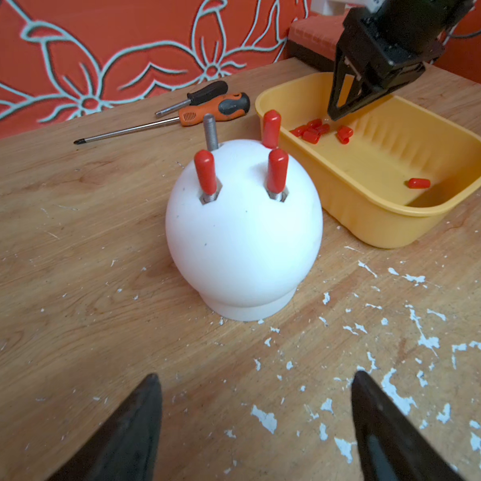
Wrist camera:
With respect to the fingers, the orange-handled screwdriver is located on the left.
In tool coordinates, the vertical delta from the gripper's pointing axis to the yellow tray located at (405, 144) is three centimetres up.
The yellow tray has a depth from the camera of thirty-four centimetres.
